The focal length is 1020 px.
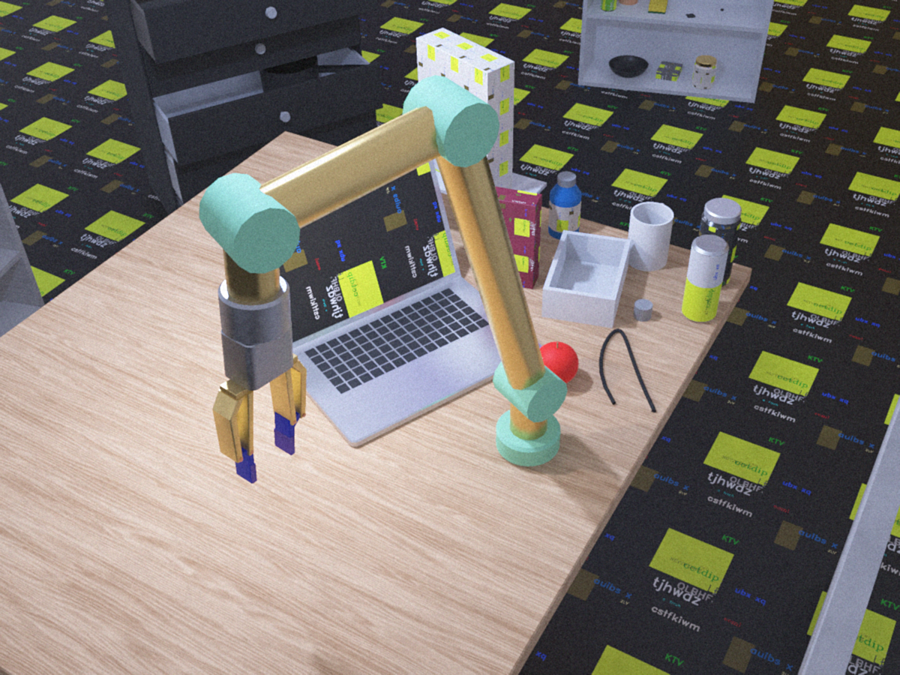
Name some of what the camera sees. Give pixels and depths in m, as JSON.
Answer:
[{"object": "bin", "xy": [586, 274], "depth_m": 1.668}]

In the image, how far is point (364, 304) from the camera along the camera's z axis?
157.7 cm

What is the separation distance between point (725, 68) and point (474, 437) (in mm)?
2627

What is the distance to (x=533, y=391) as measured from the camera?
4.163ft

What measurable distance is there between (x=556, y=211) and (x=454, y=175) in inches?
28.53

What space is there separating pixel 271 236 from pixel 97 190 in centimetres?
245.2

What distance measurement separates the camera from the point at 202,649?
3.797 feet

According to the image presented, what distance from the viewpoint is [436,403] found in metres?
1.437

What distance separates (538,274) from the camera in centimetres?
166.2

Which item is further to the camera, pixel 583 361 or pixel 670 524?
pixel 670 524

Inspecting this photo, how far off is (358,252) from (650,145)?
1944 millimetres

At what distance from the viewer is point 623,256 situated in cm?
161.5

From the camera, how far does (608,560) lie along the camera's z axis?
204.1 centimetres

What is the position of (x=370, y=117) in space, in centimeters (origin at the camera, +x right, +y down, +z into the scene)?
(-22.9, -63.6, 293.8)

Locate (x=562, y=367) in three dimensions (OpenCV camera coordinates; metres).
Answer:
(0.158, 0.042, 1.434)

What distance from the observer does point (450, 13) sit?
13.400 feet

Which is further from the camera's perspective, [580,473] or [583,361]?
[583,361]
